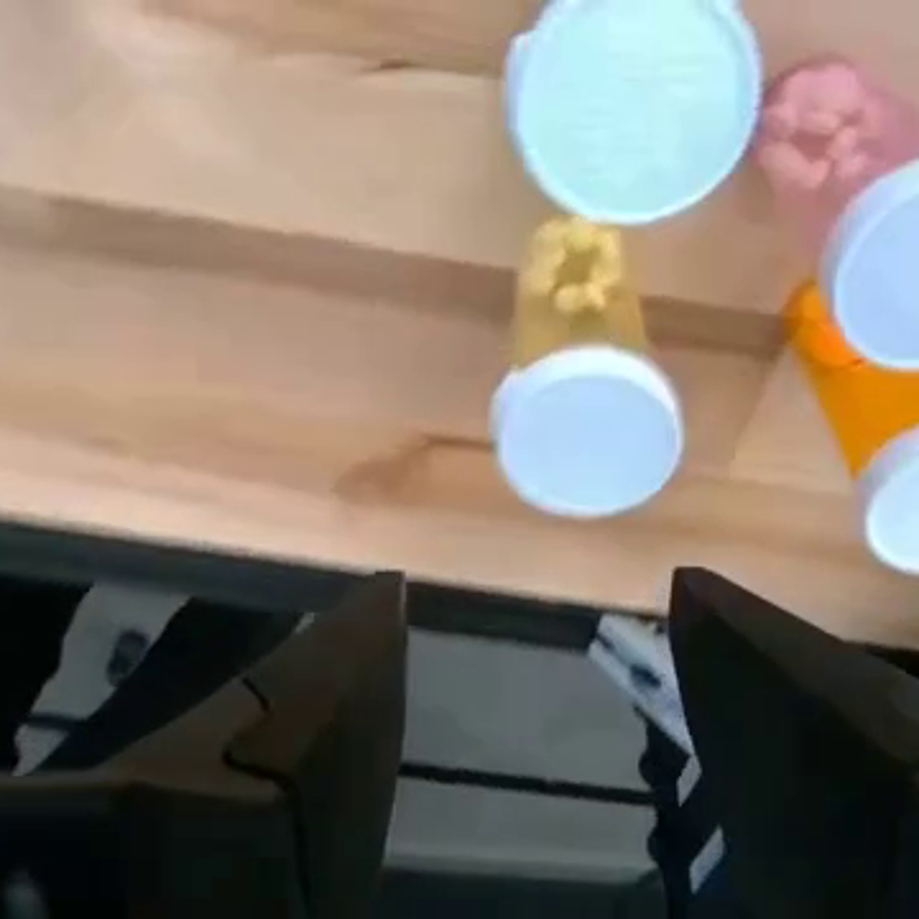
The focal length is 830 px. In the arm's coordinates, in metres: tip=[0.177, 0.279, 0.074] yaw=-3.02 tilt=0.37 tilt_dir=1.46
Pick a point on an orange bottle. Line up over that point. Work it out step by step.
Orange bottle: pixel (910, 435)
Where the gripper would land: (561, 279)
Gap right in the image: about 0.051 m
Gap up in the image: about 0.009 m (measured in the arm's xy plane; from this camera angle, the point appears below the landing spot)
Image right, in the arm's axes = (cos(yaw), sin(yaw)) = (cos(-3.02), sin(-3.02)) = (-0.993, -0.121)
Image up, in the arm's axes = (-sin(yaw), cos(yaw)) = (0.121, -0.993)
Move = gap right * image right + gap up * image up = 0.051 * (-0.993, -0.121) + 0.009 * (0.121, -0.993) = (-0.050, -0.015) m
New position = tip + move = (0.177, 0.279) + (-0.050, -0.015) = (0.127, 0.264) m
Length of the move = sqrt((-0.050)^2 + (-0.015)^2) = 0.052 m
Already lined up (within 0.02 m)? 0.052 >= 0.02, so no
